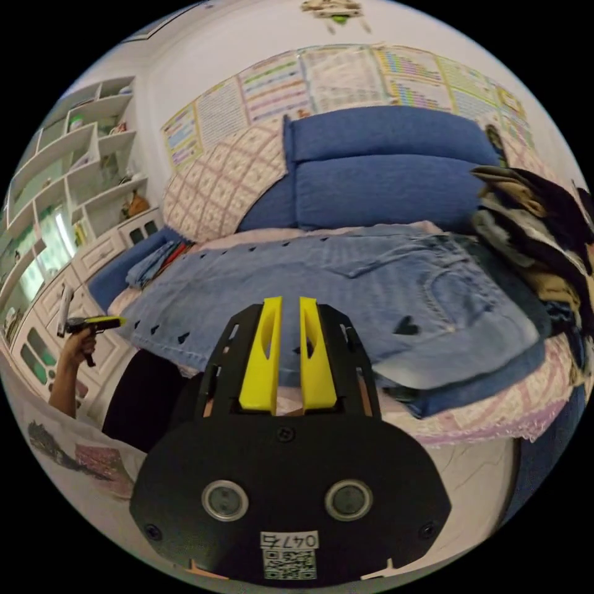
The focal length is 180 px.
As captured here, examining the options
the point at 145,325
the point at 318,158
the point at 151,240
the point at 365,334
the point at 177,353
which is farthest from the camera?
the point at 151,240

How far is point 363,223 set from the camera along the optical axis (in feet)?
3.97

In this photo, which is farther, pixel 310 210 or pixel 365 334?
pixel 310 210

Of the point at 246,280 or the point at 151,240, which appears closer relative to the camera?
the point at 246,280

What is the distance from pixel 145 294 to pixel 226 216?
1.06 m

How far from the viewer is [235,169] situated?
1.31 m

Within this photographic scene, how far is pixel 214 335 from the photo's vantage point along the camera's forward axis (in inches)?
27.85

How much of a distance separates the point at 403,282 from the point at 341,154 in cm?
124.3

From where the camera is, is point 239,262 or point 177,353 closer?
point 177,353

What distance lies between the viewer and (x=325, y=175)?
1142mm

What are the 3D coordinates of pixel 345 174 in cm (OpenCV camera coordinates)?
(33.8, -97.6, 108.5)

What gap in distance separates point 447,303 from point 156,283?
2015 mm

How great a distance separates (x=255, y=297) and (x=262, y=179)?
118.4 cm

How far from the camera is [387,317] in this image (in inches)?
19.48

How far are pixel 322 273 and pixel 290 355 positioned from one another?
0.41 m

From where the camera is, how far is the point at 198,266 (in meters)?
1.36

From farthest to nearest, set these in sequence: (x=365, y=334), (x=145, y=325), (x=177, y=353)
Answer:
(x=145, y=325)
(x=177, y=353)
(x=365, y=334)

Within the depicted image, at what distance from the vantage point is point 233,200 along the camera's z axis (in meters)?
1.44

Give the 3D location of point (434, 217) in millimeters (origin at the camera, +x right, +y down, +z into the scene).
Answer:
(974, -630, 963)

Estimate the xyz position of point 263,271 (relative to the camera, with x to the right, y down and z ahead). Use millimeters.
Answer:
(-188, -167, 883)

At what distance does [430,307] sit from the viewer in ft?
1.47

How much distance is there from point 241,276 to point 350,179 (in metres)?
1.05

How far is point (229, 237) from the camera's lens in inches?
64.02
